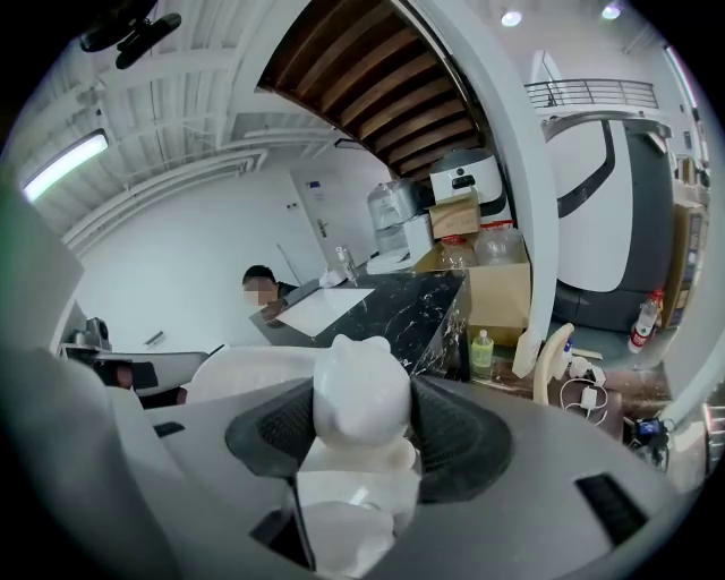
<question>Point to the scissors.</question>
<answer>The camera can't see the scissors from here.</answer>
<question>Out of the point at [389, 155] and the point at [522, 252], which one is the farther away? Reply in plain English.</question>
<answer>Probably the point at [389, 155].</answer>
